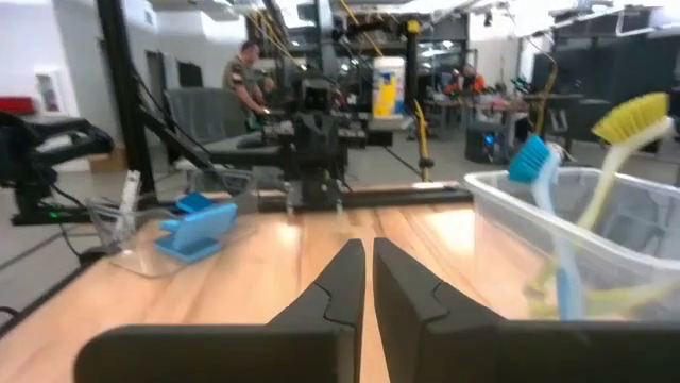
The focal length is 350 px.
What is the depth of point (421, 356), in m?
0.062
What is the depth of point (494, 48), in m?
5.342
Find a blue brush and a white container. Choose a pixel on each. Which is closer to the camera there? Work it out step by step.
Blue brush: pixel (537, 161), depth ≈ 41.3 cm
White container: pixel (390, 65), depth ≈ 118.0 cm
Comparison: 41.3 < 118.0
Closer to the camera: blue brush
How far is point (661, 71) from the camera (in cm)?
413.8
